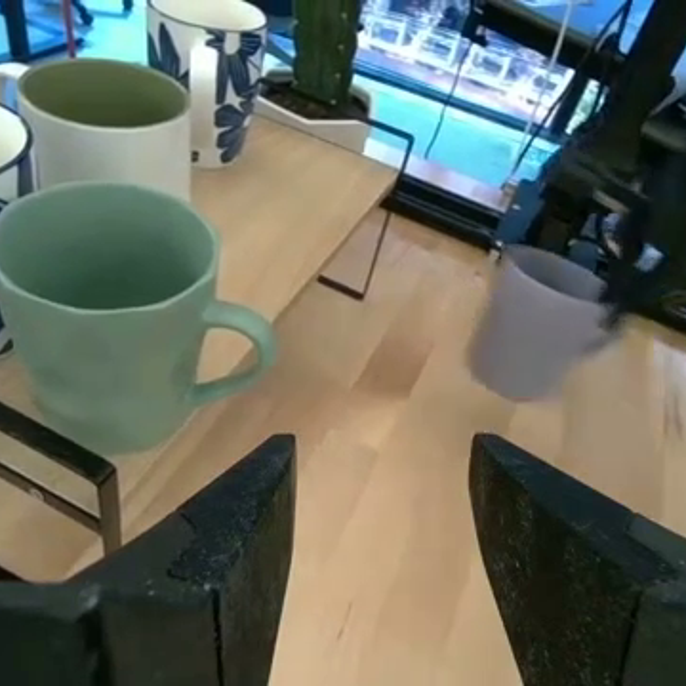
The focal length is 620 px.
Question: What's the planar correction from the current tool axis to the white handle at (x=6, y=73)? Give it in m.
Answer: The in-plane displacement from the gripper axis to the white handle at (x=6, y=73) amounts to 0.195 meters to the left and 0.085 meters up.

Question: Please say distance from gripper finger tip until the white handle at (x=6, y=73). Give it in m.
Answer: approx 0.360 meters

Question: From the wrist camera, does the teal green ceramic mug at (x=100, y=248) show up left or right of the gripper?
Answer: Left, judging by the image.

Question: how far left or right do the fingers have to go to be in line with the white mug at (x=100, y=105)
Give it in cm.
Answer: For the white mug at (x=100, y=105): 14.9 centimeters to the left.

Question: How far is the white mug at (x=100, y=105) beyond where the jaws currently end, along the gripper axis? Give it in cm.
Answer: Around 30.9 centimeters forward.

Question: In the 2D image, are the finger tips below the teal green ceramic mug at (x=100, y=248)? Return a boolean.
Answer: True.

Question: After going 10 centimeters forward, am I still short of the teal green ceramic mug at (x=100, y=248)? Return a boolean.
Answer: true

